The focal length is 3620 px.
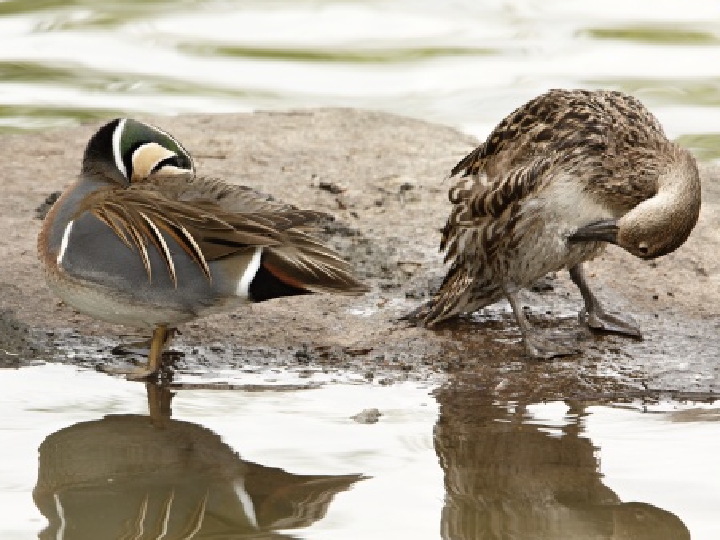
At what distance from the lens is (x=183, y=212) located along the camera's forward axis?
13932mm

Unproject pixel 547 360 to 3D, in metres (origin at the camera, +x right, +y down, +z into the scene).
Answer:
(0.74, 0.36, 14.28)

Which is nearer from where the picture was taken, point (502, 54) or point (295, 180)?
point (295, 180)

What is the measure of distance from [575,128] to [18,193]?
4.03m

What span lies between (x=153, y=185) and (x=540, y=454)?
2.41m

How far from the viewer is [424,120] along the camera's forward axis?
2034 centimetres

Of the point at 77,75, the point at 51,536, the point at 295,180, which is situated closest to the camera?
the point at 51,536

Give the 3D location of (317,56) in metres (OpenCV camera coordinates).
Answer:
(-0.28, -1.42, 24.12)

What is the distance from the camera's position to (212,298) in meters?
13.7

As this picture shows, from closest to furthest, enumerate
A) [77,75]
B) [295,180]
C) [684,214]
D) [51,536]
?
1. [51,536]
2. [684,214]
3. [295,180]
4. [77,75]

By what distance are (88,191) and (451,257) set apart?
1565mm

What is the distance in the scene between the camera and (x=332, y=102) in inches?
890

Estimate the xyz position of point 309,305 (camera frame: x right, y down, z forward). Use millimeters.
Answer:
(-213, 149, 15368)

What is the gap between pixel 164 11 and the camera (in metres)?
25.2

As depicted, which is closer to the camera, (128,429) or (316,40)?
(128,429)

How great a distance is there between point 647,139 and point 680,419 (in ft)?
4.88

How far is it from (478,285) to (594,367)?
2.45 ft

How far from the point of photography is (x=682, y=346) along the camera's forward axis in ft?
47.9

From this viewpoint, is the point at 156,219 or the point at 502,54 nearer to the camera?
the point at 156,219

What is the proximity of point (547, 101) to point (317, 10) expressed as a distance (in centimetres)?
1103

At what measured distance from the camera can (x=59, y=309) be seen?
15.2 metres

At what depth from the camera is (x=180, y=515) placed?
11.8m

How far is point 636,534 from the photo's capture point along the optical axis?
37.4 ft
